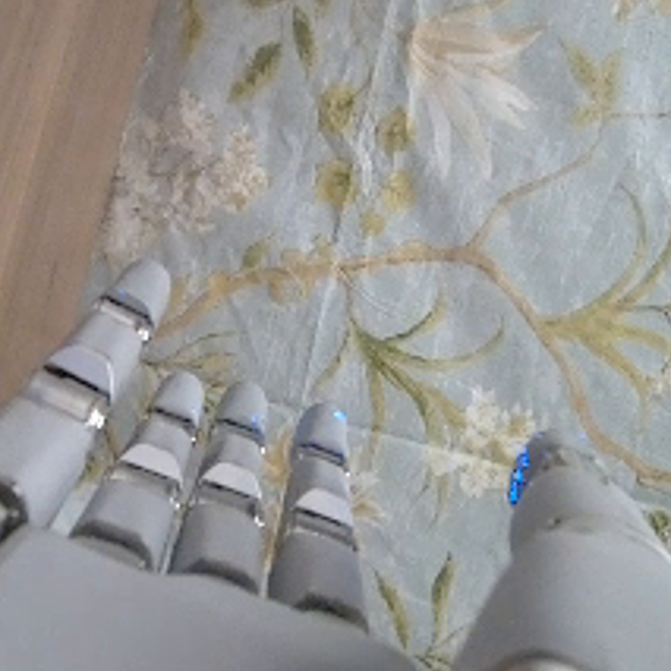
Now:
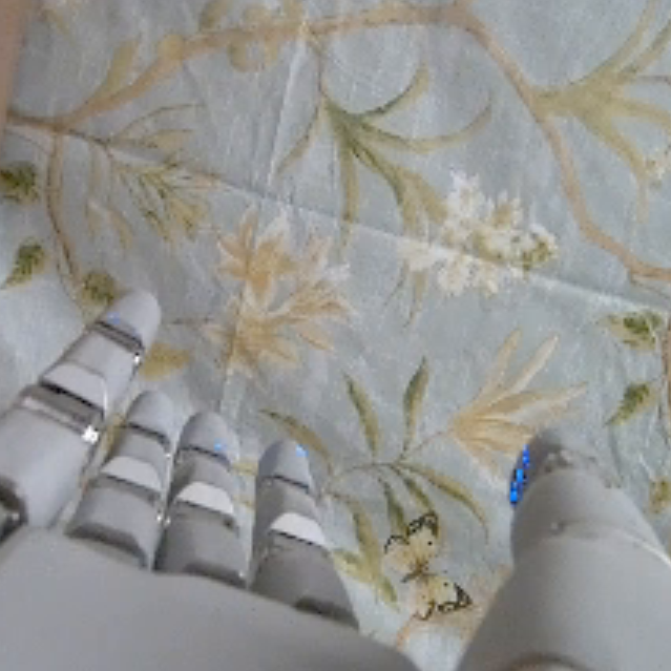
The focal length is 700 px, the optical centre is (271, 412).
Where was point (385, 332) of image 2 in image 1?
[413, 531]
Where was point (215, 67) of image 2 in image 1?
[256, 300]
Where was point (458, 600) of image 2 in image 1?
out of view
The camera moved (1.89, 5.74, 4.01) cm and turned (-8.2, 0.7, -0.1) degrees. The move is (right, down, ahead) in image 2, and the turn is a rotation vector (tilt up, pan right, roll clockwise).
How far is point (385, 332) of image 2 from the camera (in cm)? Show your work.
Same point in image 1: (413, 531)
Lens distortion: small, but non-square pixels can throw off triangulation
Depth by eye ≈ 48.1 cm
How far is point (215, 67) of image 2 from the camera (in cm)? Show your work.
Same point in image 1: (256, 300)
Lens distortion: small, but non-square pixels can throw off triangulation
Depth by eye ≈ 44.4 cm
